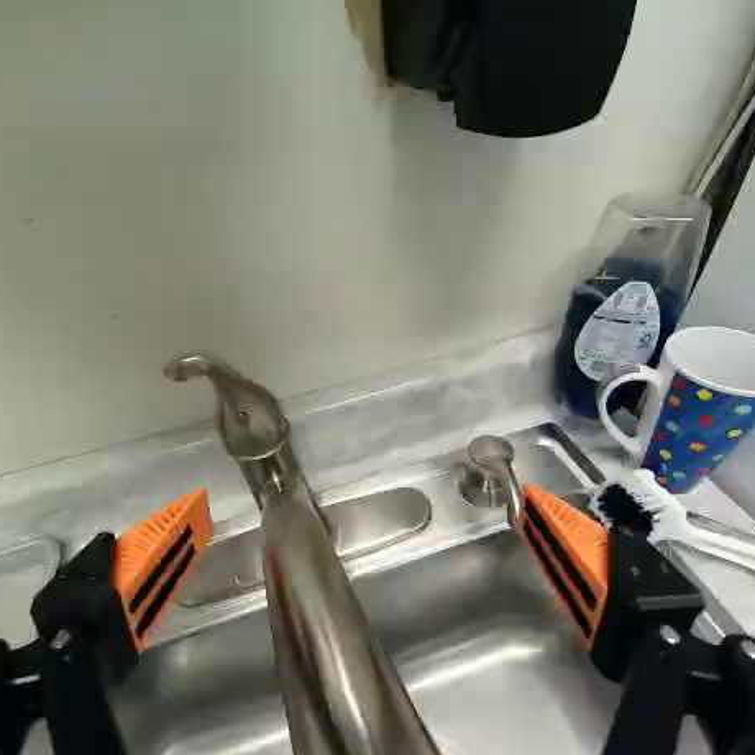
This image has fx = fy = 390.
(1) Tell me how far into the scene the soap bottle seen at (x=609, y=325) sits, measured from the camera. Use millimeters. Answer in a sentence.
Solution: From where the picture was taken, the soap bottle seen at (x=609, y=325) is about 356 millimeters away.
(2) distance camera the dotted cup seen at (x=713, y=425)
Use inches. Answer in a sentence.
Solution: Along the camera's viewing axis, the dotted cup seen at (x=713, y=425) is 12.1 inches out.
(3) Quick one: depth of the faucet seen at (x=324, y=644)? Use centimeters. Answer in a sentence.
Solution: The faucet seen at (x=324, y=644) lies at roughly 14.1 centimeters from the camera.
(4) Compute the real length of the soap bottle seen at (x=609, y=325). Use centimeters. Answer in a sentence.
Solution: At full length, the soap bottle seen at (x=609, y=325) measures close to 21.6 centimeters.
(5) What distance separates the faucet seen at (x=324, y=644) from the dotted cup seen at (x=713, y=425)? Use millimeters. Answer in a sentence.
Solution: The real-world distance between the faucet seen at (x=324, y=644) and the dotted cup seen at (x=713, y=425) is approximately 346 millimeters.
